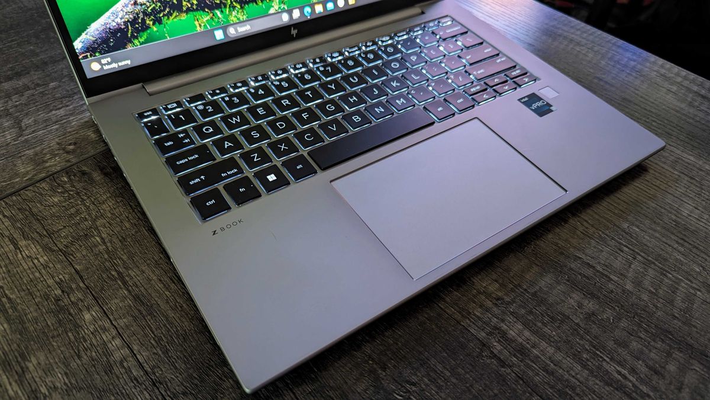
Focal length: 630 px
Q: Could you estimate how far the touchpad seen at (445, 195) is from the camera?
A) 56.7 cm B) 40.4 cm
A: B
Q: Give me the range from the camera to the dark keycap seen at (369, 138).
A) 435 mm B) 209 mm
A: A
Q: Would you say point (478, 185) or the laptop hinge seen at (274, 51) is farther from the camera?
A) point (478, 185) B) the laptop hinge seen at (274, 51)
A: B
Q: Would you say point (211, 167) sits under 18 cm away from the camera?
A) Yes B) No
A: B
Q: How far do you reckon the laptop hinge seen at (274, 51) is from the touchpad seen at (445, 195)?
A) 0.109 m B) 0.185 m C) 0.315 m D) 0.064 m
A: B
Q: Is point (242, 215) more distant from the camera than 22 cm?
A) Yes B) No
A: A
